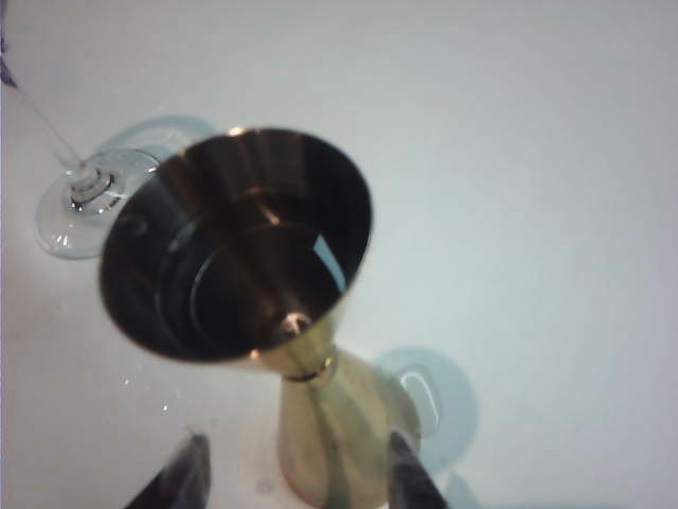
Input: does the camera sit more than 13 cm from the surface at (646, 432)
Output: Yep
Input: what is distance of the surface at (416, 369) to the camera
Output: About 18.8 cm
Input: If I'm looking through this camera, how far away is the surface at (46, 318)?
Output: About 22.8 cm
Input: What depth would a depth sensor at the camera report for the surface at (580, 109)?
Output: About 25.2 cm
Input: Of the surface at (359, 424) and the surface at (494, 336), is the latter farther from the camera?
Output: Yep
